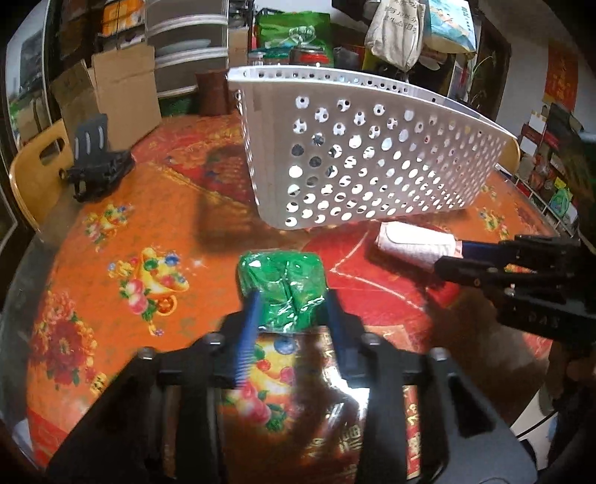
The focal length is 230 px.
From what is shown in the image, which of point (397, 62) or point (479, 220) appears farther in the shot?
point (397, 62)

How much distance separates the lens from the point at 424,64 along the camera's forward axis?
2.297 ft

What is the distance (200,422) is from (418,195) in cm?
21.3

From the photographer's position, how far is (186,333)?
0.13 metres

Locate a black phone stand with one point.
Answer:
(96,167)

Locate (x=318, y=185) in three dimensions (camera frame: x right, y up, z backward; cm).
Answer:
(1.8, 3.4, -15.1)

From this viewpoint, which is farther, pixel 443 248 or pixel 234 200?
pixel 234 200

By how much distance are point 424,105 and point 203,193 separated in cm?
22.0

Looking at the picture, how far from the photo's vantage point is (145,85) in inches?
12.61

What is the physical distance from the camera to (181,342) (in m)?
0.12

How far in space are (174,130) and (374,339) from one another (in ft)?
1.59

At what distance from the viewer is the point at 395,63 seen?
0.67 meters

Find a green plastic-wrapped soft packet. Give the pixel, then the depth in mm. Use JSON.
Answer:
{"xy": [282, 283], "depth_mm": 144}

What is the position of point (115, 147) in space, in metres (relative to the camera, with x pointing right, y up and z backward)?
(-0.302, 0.154, -0.284)

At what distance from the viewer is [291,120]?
0.369 ft

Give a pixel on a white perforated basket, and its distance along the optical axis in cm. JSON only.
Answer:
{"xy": [372, 164], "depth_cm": 14.3}

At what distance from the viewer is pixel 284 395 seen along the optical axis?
0.350ft

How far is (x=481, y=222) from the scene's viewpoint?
228mm

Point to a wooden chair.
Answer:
[34, 175]

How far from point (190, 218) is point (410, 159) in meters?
0.20

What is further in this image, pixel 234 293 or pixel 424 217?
pixel 424 217
